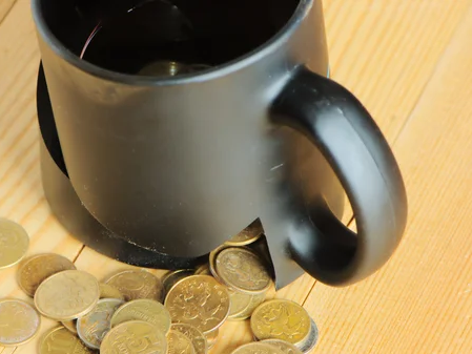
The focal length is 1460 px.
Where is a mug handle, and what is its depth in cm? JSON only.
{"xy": [354, 177], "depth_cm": 42.8}
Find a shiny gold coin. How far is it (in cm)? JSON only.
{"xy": [134, 350], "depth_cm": 48.2}
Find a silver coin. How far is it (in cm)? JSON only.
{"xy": [310, 338], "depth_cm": 49.0}
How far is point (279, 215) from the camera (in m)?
0.470
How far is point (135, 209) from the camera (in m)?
0.463
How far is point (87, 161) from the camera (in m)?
0.460
